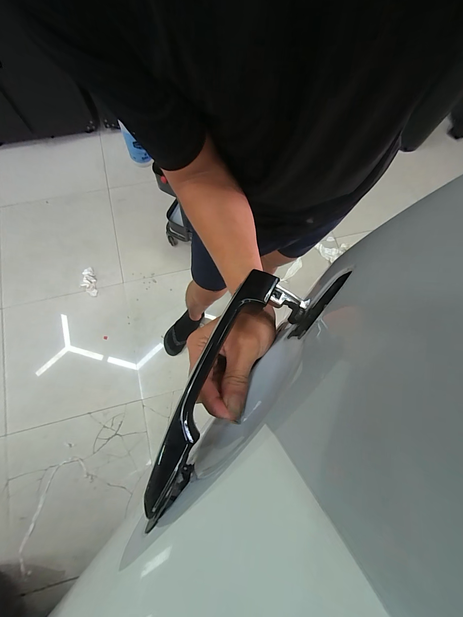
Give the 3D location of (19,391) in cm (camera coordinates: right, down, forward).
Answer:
(-100.5, 39.5, 121.1)

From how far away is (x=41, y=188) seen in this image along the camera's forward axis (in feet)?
4.87

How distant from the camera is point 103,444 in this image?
3.791ft

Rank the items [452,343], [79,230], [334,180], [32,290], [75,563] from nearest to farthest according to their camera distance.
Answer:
[452,343] < [334,180] < [75,563] < [32,290] < [79,230]

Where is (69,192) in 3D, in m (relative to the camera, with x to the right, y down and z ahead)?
(-0.955, -0.680, 1.505)

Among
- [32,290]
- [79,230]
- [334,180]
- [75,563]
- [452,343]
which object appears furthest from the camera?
[79,230]

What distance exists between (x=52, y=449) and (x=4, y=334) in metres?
0.59

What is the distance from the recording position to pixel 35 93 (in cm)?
127.8

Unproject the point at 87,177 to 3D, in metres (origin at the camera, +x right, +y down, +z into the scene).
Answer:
(-0.854, -0.778, 1.521)

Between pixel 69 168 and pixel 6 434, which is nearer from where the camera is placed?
pixel 6 434

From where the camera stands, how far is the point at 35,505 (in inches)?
42.63

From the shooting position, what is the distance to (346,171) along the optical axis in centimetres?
33.8

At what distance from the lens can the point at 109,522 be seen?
1073mm

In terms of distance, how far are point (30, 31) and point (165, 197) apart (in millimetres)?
802

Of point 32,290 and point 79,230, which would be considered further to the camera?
point 79,230

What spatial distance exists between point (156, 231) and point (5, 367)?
0.98m

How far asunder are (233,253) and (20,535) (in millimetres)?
1515

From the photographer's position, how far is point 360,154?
0.31 m

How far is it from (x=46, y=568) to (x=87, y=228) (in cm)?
155.4

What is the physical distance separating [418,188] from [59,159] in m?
2.28

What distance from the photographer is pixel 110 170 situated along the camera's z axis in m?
1.51

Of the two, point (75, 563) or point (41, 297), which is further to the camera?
point (41, 297)

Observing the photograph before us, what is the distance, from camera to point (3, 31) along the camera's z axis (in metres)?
1.03
